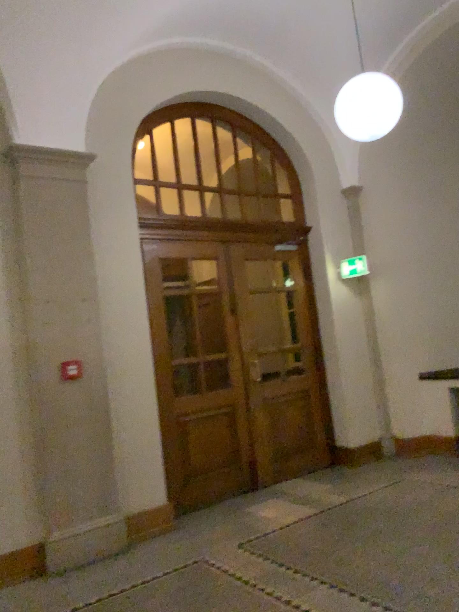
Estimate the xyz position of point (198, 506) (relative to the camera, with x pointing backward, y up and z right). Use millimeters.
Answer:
(-4945, -2001, -289)

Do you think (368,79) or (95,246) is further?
(95,246)

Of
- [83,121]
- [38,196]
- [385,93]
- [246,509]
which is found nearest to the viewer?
[385,93]

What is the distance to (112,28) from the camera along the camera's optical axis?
14.1ft

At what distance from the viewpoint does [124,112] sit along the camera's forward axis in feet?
15.7

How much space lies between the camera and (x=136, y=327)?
457cm

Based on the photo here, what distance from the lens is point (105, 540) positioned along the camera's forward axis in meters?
4.00

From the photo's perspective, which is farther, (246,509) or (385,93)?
(246,509)

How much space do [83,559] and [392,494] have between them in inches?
106

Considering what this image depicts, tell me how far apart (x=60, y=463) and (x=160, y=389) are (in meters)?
1.24

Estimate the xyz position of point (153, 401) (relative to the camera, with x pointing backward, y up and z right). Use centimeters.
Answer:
(-461, -92, -68)

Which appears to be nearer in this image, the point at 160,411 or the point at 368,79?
the point at 368,79

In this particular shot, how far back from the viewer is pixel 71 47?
13.7 feet

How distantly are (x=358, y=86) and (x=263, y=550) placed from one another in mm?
3476

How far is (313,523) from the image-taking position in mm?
4172

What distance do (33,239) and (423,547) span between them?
3649 mm

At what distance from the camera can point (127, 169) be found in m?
4.77

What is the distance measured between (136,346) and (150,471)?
43.0 inches

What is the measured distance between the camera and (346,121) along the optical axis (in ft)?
12.5

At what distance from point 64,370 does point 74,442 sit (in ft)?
1.86

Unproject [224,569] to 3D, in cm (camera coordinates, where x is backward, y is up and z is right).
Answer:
(-352, -185, -3)

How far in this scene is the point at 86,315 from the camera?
424cm

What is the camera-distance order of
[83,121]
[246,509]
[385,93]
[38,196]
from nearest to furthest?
[385,93] < [38,196] < [83,121] < [246,509]
